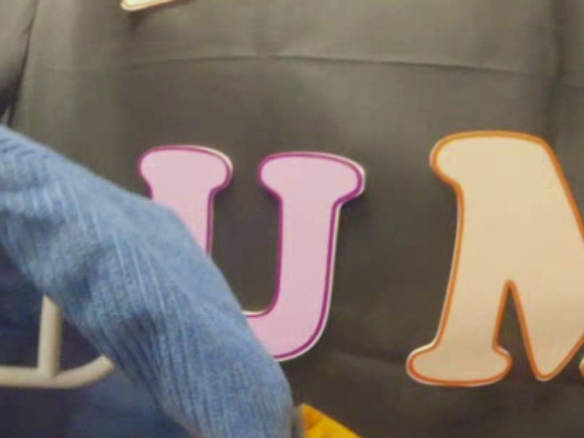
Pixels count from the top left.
Does the point at column 147, row 329 appear closer to the camera than the point at column 262, row 171 in this picture? (Y/N)
Y
camera to the point at column 375, row 152 distance pls
In centimetres, please.
about 48.5 centimeters
Quick one: how much further out is the point at column 101, row 83 than the blue garment near column 98, row 269, in centimetres?
about 55.5 centimeters
For this photo, is the point at column 417, row 306 or the point at column 54, row 286 closer to the camera?
the point at column 54, row 286
What's the camera's distance to the point at column 274, row 353, in centimetres?
about 52.2 centimeters
